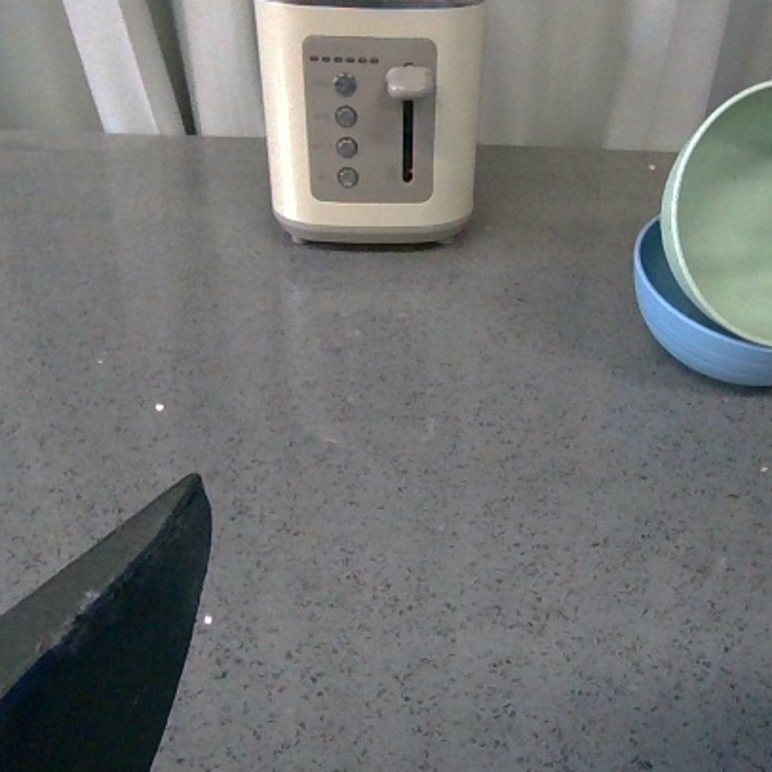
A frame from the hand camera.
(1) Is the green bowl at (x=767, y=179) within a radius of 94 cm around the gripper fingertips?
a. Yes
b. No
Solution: a
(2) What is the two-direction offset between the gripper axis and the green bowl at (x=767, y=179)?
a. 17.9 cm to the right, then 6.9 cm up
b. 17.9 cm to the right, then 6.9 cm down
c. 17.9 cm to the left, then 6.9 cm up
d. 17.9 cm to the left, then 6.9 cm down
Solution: b
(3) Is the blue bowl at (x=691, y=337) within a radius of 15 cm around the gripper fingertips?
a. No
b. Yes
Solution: a
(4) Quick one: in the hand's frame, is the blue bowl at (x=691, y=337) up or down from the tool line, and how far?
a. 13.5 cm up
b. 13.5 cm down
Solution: b
